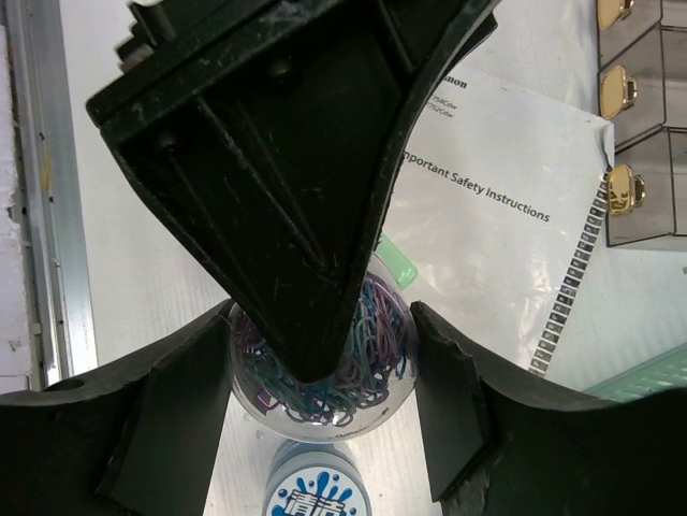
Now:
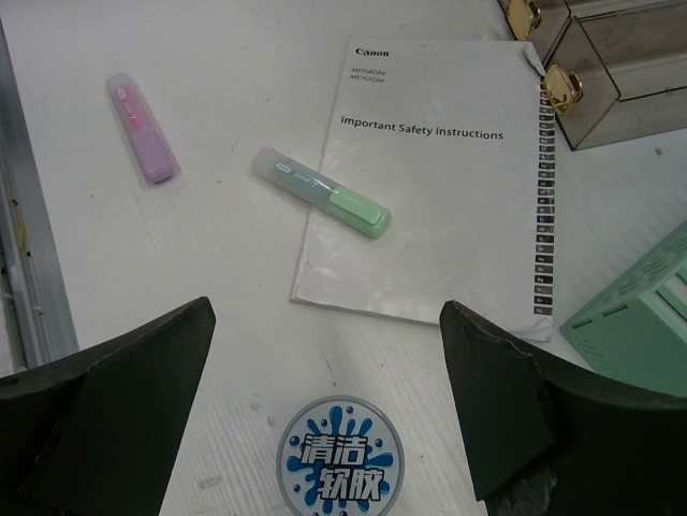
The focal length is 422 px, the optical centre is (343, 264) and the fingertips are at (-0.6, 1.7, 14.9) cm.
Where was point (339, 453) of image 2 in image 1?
[317, 512]
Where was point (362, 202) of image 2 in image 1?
[395, 255]
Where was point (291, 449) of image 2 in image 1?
[278, 499]
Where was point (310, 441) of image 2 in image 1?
[296, 496]
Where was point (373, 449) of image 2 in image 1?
[346, 515]
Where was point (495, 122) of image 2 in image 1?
[547, 201]
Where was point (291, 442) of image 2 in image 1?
[280, 493]
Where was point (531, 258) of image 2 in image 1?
[531, 351]
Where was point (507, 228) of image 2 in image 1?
[520, 315]
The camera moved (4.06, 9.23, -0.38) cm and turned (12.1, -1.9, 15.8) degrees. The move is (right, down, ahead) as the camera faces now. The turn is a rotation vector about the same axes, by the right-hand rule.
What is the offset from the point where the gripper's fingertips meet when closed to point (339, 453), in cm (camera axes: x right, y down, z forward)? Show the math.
In image 1: (317, 512)
Lens distortion: small
With the camera's turn undone = (317, 512) rotated by (-12.1, 1.9, -15.8) degrees = (422, 646)
Disparity in y = 646 - 453 = 193 px
Pixels from centre = 646 - 264 = 382 px
Depth = (focal length · move down - pixels from centre · move ahead) / disparity = (422 · 9.23 - 382 · (-0.38)) / 193 = (3895.06 - (-145.16)) / 193 = 4040.22 / 193 = 20.9 cm
Right of the camera = (x - centre x) · depth / focal length = (339 - 343) · 20.9 / 422 = -0.2 cm
Down from the camera = (y - centre y) · depth / focal length = (453 - 264) · 20.9 / 422 = 9.4 cm
Offset = (right, down, depth) - fingertips = (-0.2, 9.4, 20.9) - (-0.6, 1.7, 14.9) = (0.4, 7.7, 6.0) cm
Between the fingers? no
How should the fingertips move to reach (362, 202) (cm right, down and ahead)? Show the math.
In image 1: (395, 255)
Lens distortion: small
With the camera's turn undone = (395, 255) rotated by (-12.1, 1.9, -15.8) degrees = (418, 328)
Disparity in y = 328 - 202 = 126 px
Pixels from centre = 328 - 264 = 64 px
Depth = (focal length · move down - pixels from centre · move ahead) / disparity = (422 · 9.23 - 64 · (-0.38)) / 126 = (3895.06 - (-24.32)) / 126 = 3919.38 / 126 = 31.1 cm
Right of the camera = (x - centre x) · depth / focal length = (362 - 343) · 31.1 / 422 = 1.4 cm
Down from the camera = (y - centre y) · depth / focal length = (202 - 264) · 31.1 / 422 = -4.6 cm
Offset = (right, down, depth) - fingertips = (1.4, -4.6, 31.1) - (-0.6, 1.7, 14.9) = (2.0, -6.3, 16.2) cm
Between the fingers? no
